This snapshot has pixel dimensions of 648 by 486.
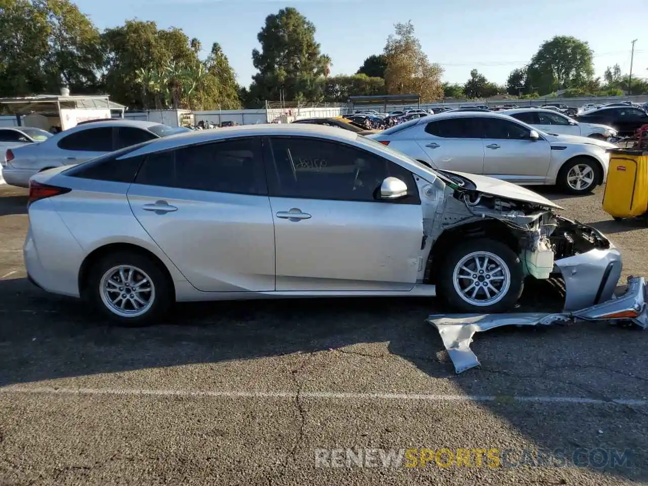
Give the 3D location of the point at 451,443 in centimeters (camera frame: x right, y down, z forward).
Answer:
(72, 113, 302)

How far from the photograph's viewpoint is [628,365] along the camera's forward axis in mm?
3842

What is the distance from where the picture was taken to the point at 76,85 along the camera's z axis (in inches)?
2227

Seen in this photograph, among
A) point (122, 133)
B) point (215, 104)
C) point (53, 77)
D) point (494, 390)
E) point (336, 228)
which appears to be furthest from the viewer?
point (215, 104)

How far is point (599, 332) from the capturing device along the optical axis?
439 cm

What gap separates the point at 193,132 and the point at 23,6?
5709cm

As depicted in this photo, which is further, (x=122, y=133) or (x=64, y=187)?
(x=122, y=133)

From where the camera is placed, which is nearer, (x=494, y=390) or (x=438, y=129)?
(x=494, y=390)

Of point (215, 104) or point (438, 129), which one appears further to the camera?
point (215, 104)

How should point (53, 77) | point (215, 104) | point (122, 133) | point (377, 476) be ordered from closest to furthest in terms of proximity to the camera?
point (377, 476) → point (122, 133) → point (53, 77) → point (215, 104)

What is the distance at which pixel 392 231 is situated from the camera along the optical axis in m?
4.45

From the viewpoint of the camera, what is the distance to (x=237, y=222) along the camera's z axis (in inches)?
174

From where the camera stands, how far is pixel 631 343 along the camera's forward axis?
4.19 metres

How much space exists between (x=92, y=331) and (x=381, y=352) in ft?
8.22

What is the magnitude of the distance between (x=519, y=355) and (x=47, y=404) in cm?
333

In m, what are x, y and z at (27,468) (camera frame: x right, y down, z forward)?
(-1.59, 1.21, 2.88)

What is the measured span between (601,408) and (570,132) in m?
12.6

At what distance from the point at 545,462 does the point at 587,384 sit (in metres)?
0.99

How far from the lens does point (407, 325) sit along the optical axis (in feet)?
15.2

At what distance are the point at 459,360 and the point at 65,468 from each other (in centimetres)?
259

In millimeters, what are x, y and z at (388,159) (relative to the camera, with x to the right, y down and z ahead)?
(555, -721, 4609)

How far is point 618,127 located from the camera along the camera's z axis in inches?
1000

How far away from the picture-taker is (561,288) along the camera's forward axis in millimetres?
5363
